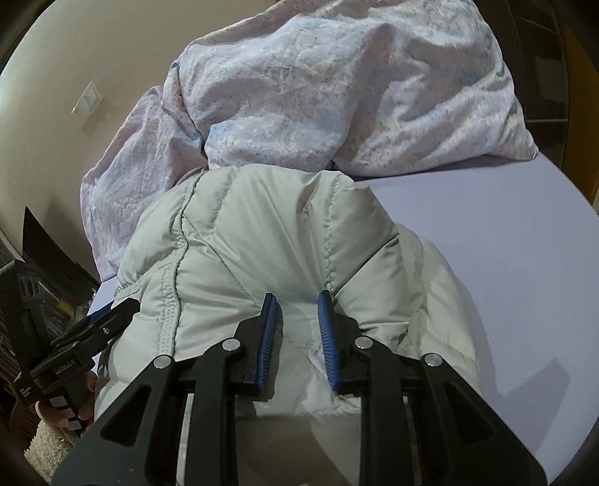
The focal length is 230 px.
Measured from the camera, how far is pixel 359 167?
0.32 metres

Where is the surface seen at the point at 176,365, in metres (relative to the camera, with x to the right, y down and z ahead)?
(-0.042, 0.042, 0.063)

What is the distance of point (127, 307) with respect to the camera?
140 millimetres

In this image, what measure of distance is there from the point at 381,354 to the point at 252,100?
0.37 metres

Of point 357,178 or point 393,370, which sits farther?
point 357,178

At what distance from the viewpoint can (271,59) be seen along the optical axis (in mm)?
245

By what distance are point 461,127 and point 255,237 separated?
32.3 cm

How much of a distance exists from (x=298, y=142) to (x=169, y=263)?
254 millimetres

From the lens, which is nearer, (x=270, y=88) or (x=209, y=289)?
(x=209, y=289)

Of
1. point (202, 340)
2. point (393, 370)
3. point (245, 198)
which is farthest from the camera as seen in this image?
point (245, 198)

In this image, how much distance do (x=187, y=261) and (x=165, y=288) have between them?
0.89 inches

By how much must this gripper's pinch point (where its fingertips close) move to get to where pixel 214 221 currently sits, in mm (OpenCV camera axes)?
(-51, -49, 0)

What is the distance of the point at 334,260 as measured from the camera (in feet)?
0.36

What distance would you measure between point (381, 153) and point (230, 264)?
270mm

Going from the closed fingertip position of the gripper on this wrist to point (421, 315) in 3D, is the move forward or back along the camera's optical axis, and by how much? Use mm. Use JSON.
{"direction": "back", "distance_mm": 24}

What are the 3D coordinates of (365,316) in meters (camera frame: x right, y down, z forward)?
(0.031, 0.034, 0.100)

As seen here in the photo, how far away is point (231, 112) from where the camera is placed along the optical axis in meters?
0.33

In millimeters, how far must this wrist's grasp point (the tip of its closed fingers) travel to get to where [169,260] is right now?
89

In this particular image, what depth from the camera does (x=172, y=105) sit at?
336mm

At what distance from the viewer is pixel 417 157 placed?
279 mm

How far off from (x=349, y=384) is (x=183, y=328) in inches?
3.53

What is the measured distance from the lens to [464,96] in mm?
219

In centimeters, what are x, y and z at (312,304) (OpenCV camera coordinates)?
(0.7, 3.2, 11.7)

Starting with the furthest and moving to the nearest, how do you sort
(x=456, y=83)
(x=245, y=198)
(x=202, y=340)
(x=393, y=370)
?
(x=456, y=83) → (x=245, y=198) → (x=202, y=340) → (x=393, y=370)

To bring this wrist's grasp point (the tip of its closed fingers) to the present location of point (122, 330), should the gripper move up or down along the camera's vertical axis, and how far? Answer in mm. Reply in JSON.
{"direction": "down", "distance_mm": 33}

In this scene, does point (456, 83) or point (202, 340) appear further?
point (456, 83)

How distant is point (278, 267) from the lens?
0.377 feet
